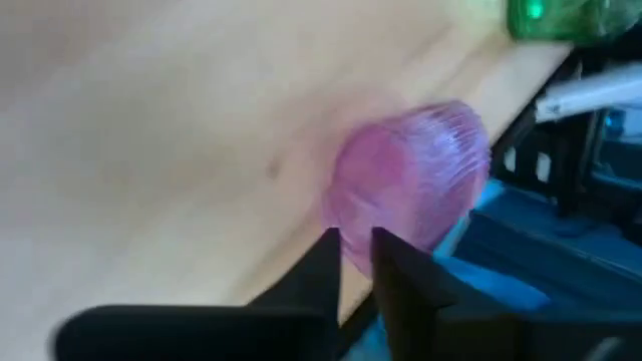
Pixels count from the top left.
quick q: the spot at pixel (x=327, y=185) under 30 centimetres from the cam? yes
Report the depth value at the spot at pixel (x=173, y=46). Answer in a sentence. From where the picture was taken, the spot at pixel (x=173, y=46) is about 9.0 centimetres away.
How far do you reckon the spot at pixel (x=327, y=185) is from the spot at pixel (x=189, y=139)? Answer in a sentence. Between the spot at pixel (x=327, y=185) and the spot at pixel (x=189, y=139), the distance is 6.6 centimetres.
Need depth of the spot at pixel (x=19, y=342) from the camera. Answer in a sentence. The spot at pixel (x=19, y=342) has a depth from the camera of 9.0 centimetres.
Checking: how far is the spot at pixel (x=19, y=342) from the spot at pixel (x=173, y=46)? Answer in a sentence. From the spot at pixel (x=19, y=342) to the spot at pixel (x=173, y=46) it is 9.3 centimetres.
